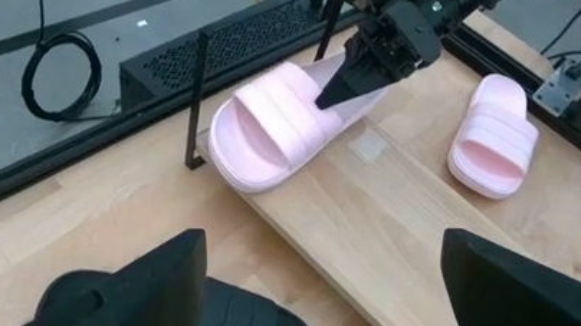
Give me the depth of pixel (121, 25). Pixel (121, 25) lies at roughly 78.9 inches from the camera.
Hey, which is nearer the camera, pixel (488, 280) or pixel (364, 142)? Between pixel (488, 280) and pixel (364, 142), the one that comes first in depth is pixel (488, 280).
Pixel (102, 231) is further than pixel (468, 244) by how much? Subtracting the depth of pixel (468, 244) from that of pixel (102, 231) gives 13.8 inches.
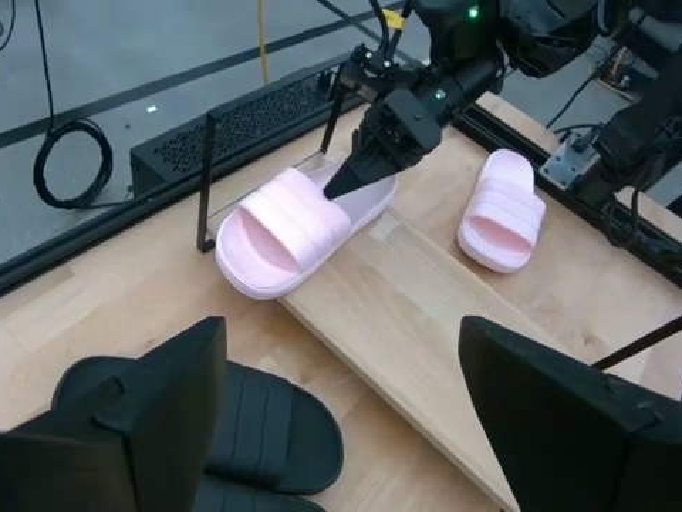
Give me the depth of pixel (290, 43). Pixel (290, 43) lies at roughly 105.3 inches from the camera.
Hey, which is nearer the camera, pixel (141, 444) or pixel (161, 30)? Between pixel (141, 444) and pixel (161, 30), the one that comes first in depth is pixel (141, 444).
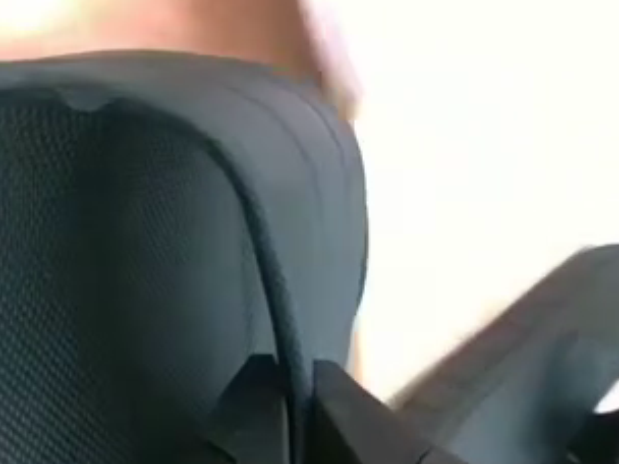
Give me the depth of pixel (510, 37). Pixel (510, 37) lies at roughly 10.6 inches from the camera.
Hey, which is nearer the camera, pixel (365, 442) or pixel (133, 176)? Between pixel (365, 442) and pixel (133, 176), the one that comes first in depth is pixel (365, 442).
